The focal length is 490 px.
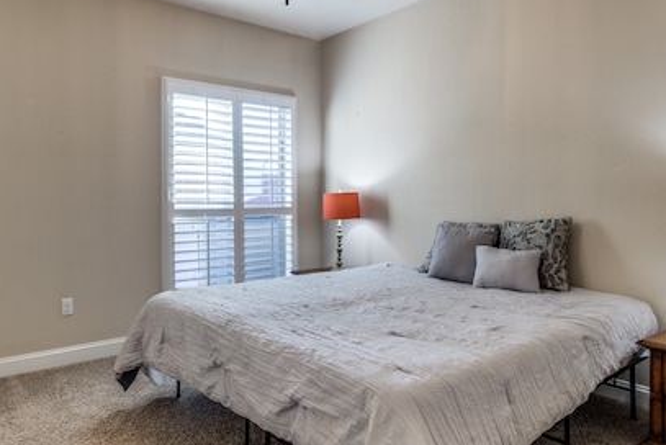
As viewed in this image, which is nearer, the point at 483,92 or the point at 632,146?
the point at 632,146

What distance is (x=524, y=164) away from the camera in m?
3.37

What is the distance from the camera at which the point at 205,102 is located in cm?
408

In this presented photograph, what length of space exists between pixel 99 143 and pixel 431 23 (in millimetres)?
2712

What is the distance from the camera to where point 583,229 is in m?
3.08

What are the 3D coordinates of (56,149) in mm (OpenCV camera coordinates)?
(-1946, -514, 3427)

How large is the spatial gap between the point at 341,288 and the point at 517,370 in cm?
131

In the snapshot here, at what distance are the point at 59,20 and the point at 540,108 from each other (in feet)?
11.0

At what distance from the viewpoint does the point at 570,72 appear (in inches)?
123

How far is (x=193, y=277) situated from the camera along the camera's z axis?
4.05m

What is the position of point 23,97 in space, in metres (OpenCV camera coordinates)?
(-2.09, -0.85, 3.28)

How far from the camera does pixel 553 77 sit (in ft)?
10.5

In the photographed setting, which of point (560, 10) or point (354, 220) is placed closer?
point (560, 10)

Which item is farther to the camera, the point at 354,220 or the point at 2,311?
the point at 354,220

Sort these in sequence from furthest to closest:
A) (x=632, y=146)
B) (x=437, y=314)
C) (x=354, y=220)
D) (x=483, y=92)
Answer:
(x=354, y=220) > (x=483, y=92) > (x=632, y=146) > (x=437, y=314)

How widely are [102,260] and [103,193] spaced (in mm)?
502

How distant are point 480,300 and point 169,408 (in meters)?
1.84

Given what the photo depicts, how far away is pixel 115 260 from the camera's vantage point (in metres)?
3.72

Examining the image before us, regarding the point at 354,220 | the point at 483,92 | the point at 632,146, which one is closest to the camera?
the point at 632,146

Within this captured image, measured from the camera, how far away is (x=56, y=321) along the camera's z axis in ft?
11.3

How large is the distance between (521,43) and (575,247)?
4.66 feet

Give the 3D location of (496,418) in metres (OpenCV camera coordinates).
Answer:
(0.55, 0.66, 1.67)

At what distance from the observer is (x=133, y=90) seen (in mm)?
3770
